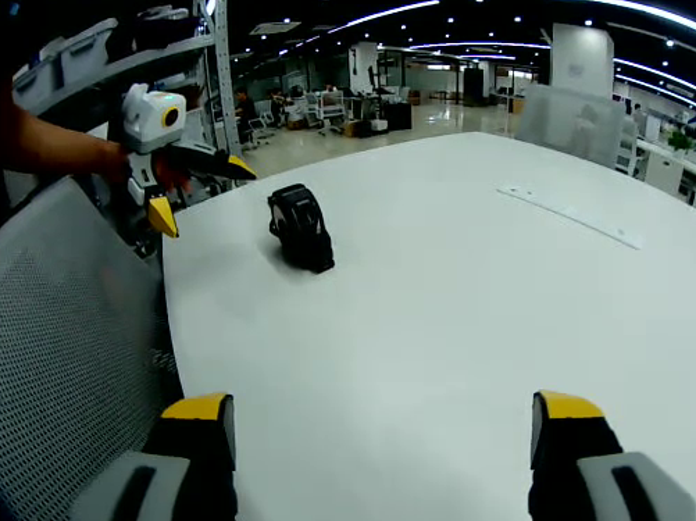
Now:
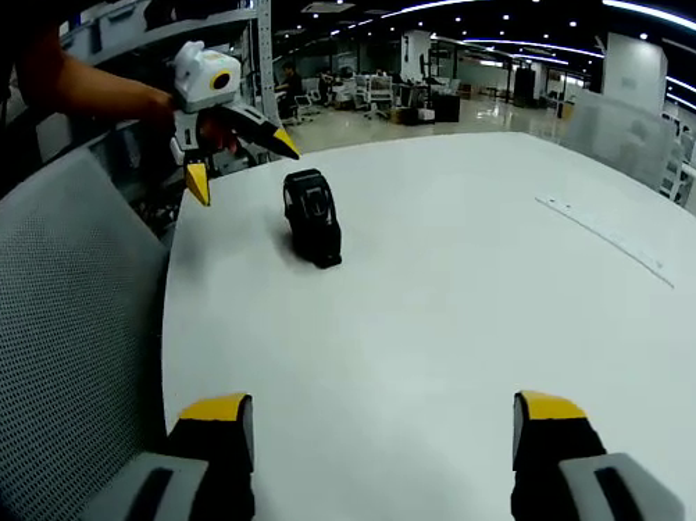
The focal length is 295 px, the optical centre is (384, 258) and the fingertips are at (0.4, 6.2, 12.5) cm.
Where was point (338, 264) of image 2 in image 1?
[331, 270]
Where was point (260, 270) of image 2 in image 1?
[256, 283]
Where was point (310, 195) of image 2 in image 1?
[300, 207]
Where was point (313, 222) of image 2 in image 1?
[304, 233]
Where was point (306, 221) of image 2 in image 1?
[297, 232]
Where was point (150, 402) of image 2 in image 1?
[154, 412]
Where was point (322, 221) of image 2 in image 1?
[313, 231]
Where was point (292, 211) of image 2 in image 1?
[283, 225]
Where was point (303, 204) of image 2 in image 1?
[295, 216]
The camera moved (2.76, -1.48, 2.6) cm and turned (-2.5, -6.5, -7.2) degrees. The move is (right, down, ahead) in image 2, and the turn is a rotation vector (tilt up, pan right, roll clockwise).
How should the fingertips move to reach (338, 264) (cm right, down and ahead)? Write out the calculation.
Match in image 1: (331, 270)
Lens distortion: small
With the camera's turn undone = (331, 270) rotated by (2.5, 6.5, 7.2) degrees = (365, 253)
Parallax in x = 365 - 338 = 27 px
Pixels from centre = 365 - 384 = -19 px
Depth = (focal length * move right - pixels from centre * move ahead) / parallax = (295 * 2.76 - (-19) * 2.6) / 27 = (814.2 - (-49.4)) / 27 = 863.6 / 27 = 32.0 cm
Right of the camera = (x - centre x) * depth / focal length = (338 - 384) * 32.0 / 295 = -5.0 cm
Down from the camera = (y - centre y) * depth / focal length = (264 - 258) * 32.0 / 295 = 0.7 cm
From the fingertips = (right, down, depth) - fingertips = (-5.0, 0.7, 32.0) - (0.4, 6.2, 12.5) = (-5.4, -5.5, 19.5) cm
If I closed now, would that point be between the fingertips? no
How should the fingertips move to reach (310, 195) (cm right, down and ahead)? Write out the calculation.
Match in image 1: (300, 207)
Lens distortion: small
With the camera's turn undone = (300, 207) rotated by (2.5, 6.5, 7.2) degrees = (342, 187)
Parallax in x = 342 - 310 = 32 px
Pixels from centre = 342 - 384 = -42 px
Depth = (focal length * move right - pixels from centre * move ahead) / parallax = (295 * 2.76 - (-42) * 2.6) / 32 = (814.2 - (-109.2)) / 32 = 923.4 / 32 = 28.9 cm
Right of the camera: about -7.5 cm
Down from the camera: about -6.5 cm
From the fingertips = (right, down, depth) - fingertips = (-7.5, -6.5, 28.9) - (0.4, 6.2, 12.5) = (-7.9, -12.7, 16.4) cm
If I closed now, would that point be between the fingertips? no
